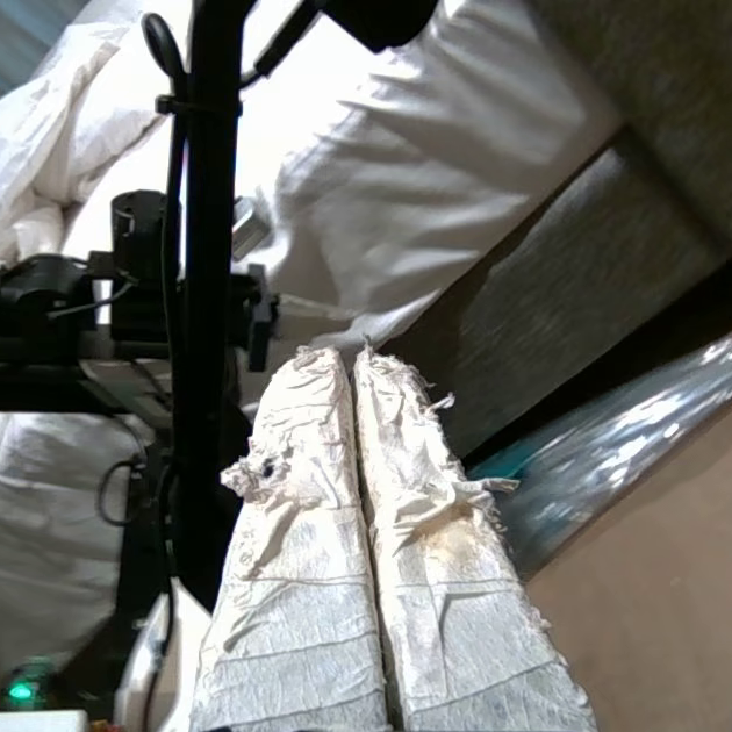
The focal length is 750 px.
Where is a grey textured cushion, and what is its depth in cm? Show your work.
Location: (602, 257)
Edge pixels: (443, 392), (675, 196)
Span in the image = √((675 - 443)² + (392 - 196)²) = 304 px
True span ≈ 32.9 cm
Depth = focal length · true span / span in the image = 750 · 32.9 / 304 = 81.2 cm
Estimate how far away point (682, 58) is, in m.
0.664
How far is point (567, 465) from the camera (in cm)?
91.9
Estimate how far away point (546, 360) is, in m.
0.902
